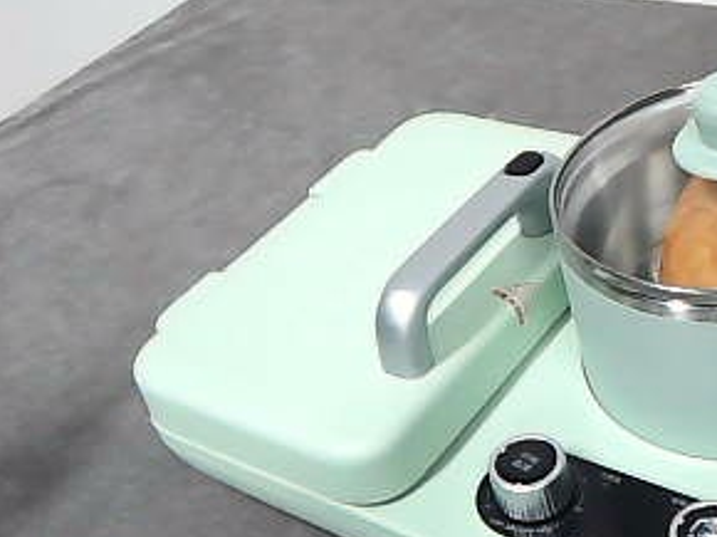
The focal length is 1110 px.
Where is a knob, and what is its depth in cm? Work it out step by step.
Location: (530, 471)
Endpoints: (532, 436), (532, 520)
Size in pixels = 520 - 436 = 84 px
Real size ~ 3.6 cm
Depth = focal length * real size / size in pixels = 1110 * 3.6 / 84 = 47.6 cm
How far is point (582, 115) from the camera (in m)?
0.801
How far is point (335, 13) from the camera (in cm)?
101.1
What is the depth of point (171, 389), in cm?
52.3
